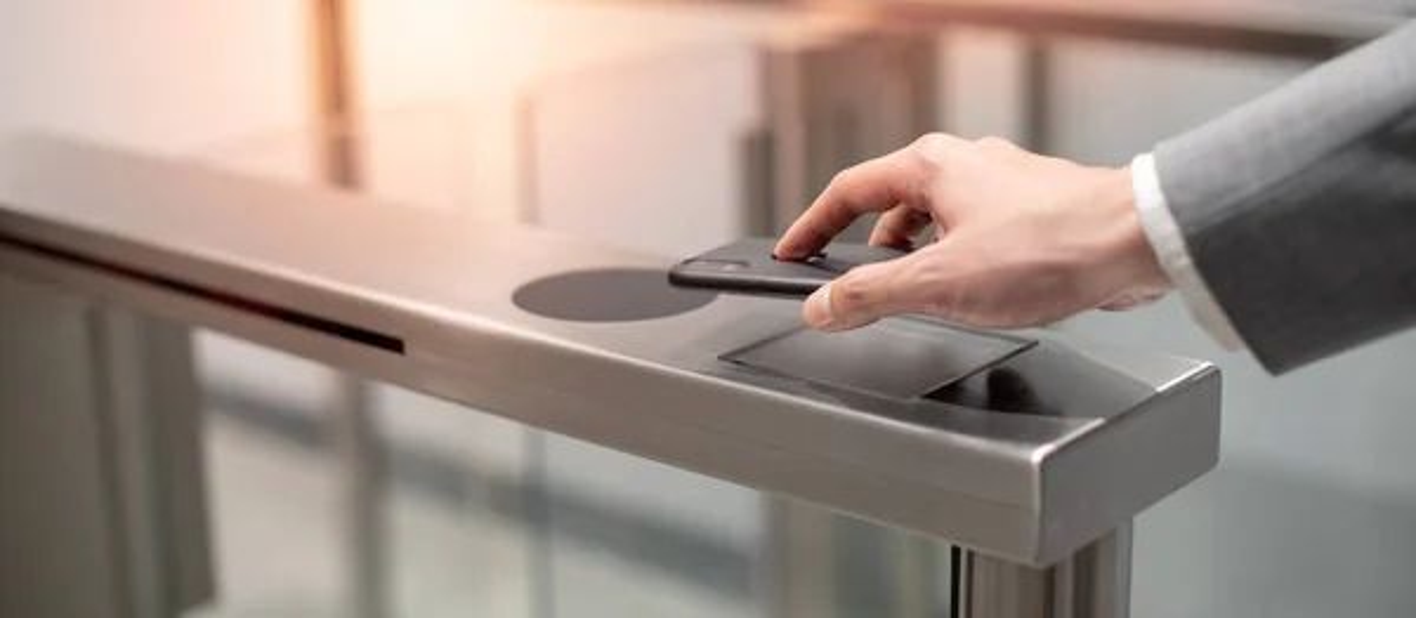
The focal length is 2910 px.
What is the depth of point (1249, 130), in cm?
114.2
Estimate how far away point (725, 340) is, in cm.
126.2
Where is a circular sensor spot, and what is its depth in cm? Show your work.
Location: (607, 296)
Endpoints: (513, 296), (716, 296)
Size in the image = 716 - 513 = 203 px
Physical size ≈ 9.3 cm
Depth = focal length × physical size / size in the image = 2910 × 9.3 / 203 = 133.3 cm
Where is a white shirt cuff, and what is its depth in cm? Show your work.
Location: (1178, 253)
Endpoints: (1131, 163), (1226, 350)
Size in the image = √((1226 - 1131)² + (350 - 163)²) = 210 px
Physical size ≈ 8.2 cm
Depth = focal length × physical size / size in the image = 2910 × 8.2 / 210 = 113.6 cm
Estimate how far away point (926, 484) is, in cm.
114.2
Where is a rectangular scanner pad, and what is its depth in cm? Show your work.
Location: (881, 357)
Endpoints: (723, 359), (1034, 343)
Size in the image = √((1034 - 723)² + (359 - 343)²) = 311 px
Physical size ≈ 13.2 cm
Depth = focal length × physical size / size in the image = 2910 × 13.2 / 311 = 123.5 cm
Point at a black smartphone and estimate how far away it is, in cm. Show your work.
Location: (770, 270)
Endpoints: (669, 274), (905, 253)
Size in the image = √((905 - 669)² + (274 - 253)²) = 237 px
Physical size ≈ 10.3 cm
Depth = focal length × physical size / size in the image = 2910 × 10.3 / 237 = 126.5 cm
